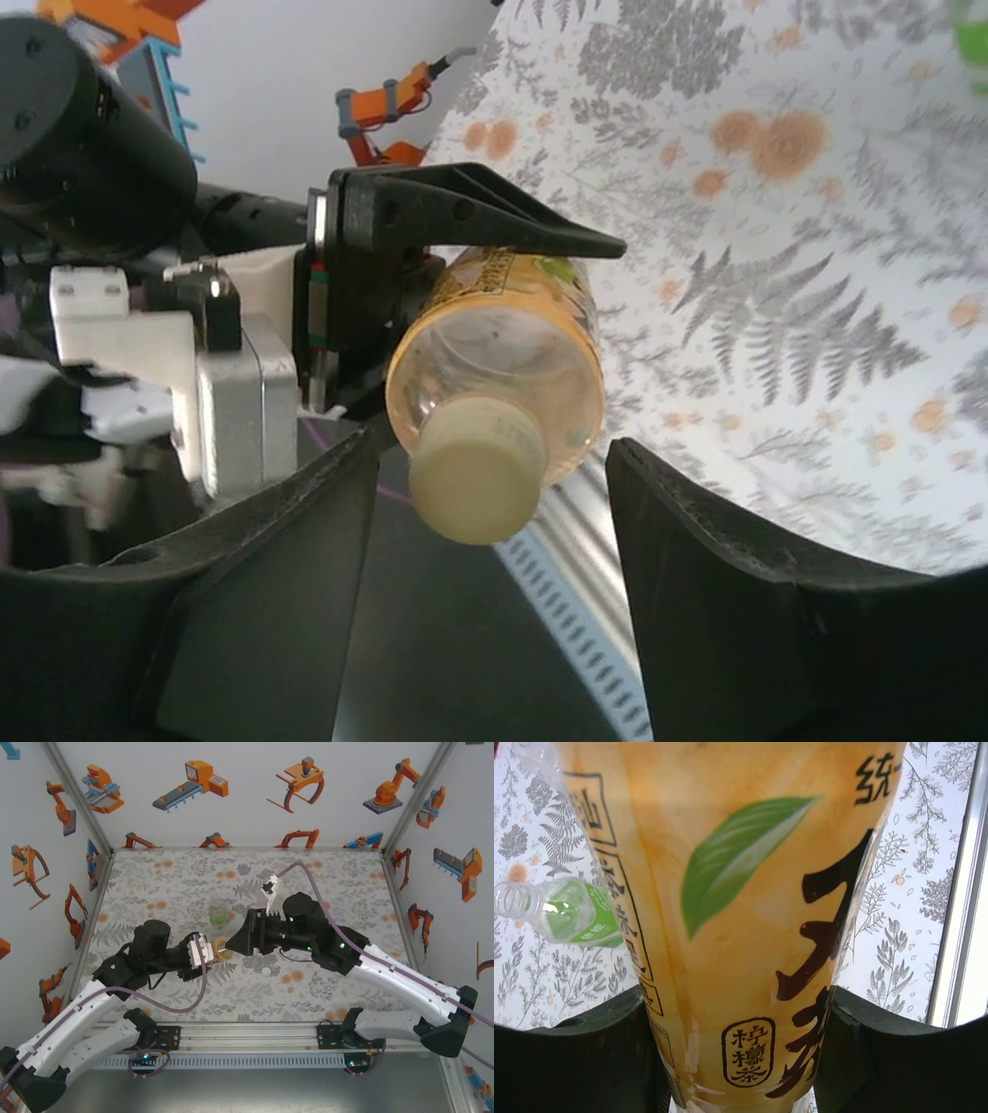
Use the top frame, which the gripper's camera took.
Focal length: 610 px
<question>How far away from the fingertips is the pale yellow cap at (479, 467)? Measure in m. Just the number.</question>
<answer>0.012</answer>
